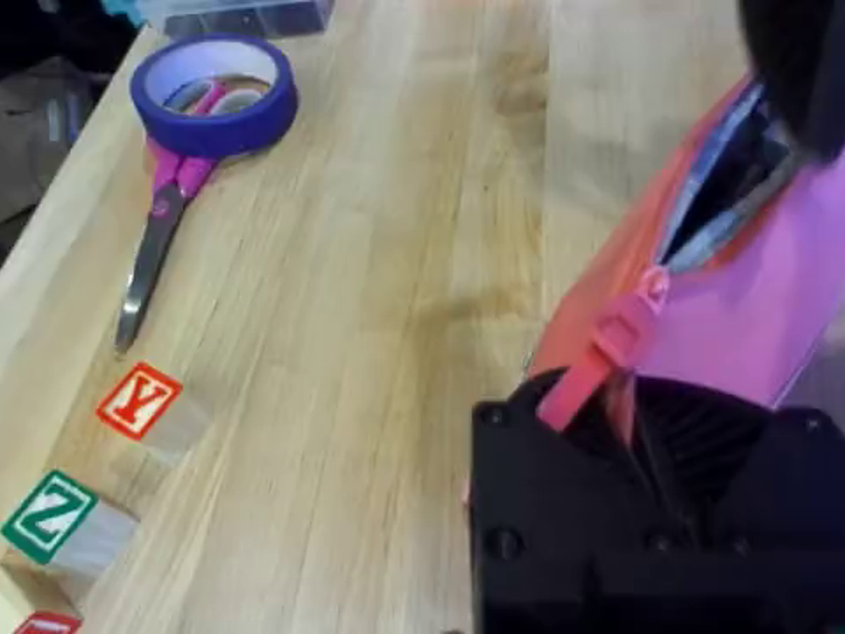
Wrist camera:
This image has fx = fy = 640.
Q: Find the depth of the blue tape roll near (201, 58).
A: 42.4 cm
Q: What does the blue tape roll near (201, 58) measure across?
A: 9.2 cm
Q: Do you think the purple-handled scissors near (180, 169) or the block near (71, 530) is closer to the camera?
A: the block
